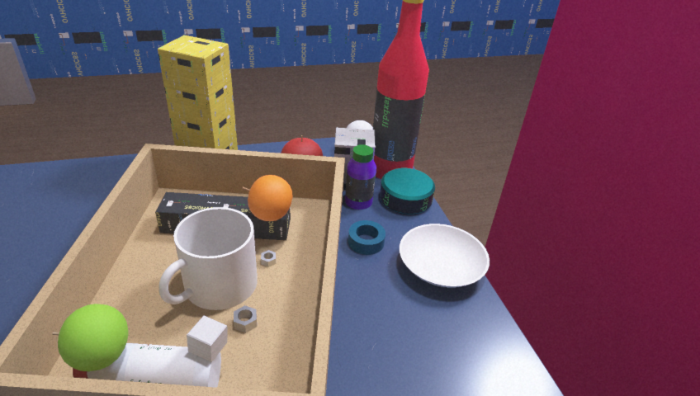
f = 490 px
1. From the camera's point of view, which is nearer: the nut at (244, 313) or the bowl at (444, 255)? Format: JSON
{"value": "nut"}
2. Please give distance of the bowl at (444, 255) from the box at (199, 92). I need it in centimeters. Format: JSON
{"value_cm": 42.6}
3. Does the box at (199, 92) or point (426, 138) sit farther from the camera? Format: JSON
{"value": "point (426, 138)"}
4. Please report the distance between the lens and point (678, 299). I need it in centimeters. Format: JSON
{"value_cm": 73.2}
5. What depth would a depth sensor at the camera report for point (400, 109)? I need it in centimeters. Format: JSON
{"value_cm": 75.2}
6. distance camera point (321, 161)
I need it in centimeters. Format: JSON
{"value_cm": 73.4}
